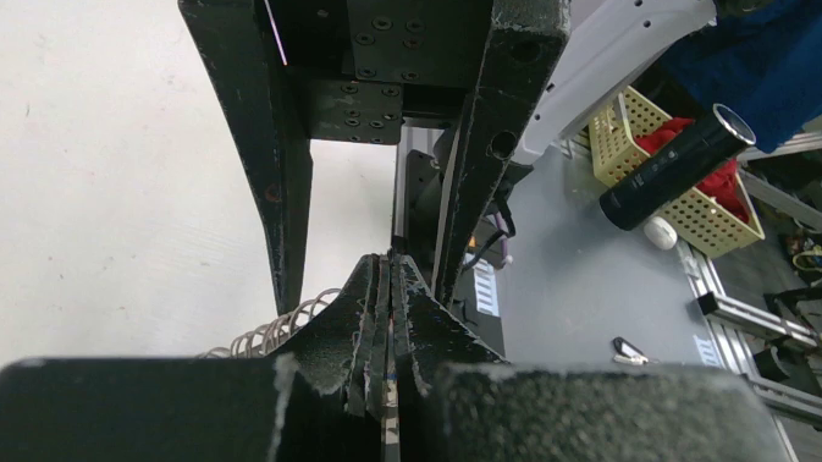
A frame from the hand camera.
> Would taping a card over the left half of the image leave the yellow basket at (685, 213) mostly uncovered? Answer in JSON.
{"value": "yes"}
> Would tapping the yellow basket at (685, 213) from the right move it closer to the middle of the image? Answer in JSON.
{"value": "yes"}
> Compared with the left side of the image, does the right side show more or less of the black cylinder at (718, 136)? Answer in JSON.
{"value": "more"}
